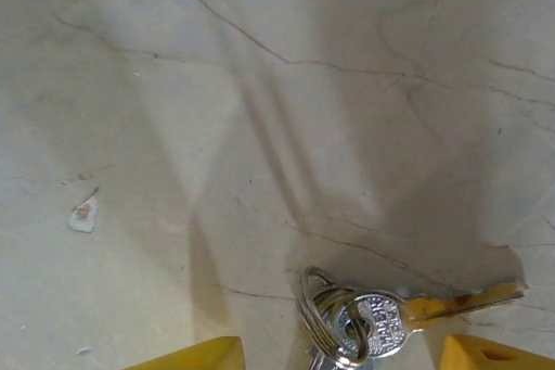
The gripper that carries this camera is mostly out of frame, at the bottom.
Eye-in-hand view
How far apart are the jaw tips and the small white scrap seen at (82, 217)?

64 millimetres

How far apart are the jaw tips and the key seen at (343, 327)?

9 millimetres

